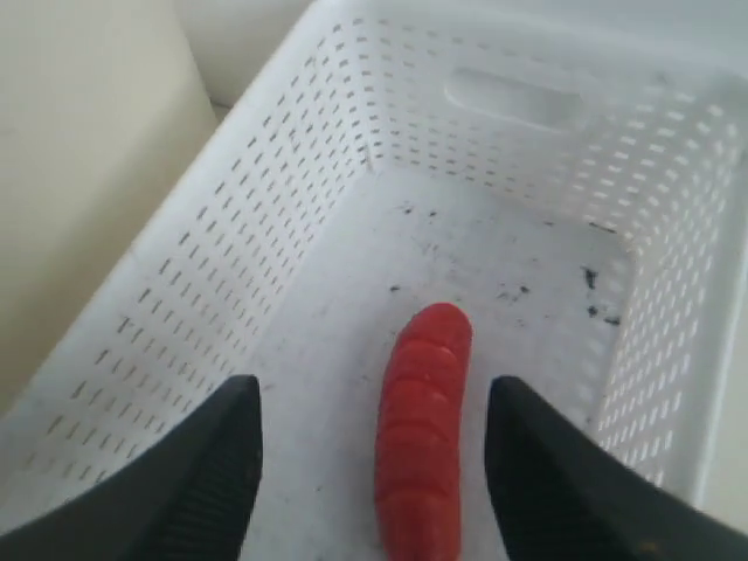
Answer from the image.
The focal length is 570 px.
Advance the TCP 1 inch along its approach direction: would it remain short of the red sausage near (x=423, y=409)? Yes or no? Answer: yes
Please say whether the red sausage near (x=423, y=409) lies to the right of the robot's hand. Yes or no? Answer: yes
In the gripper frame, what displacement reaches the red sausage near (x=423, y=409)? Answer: right: 0.6 inches, down: 1.5 inches, forward: 2.2 inches
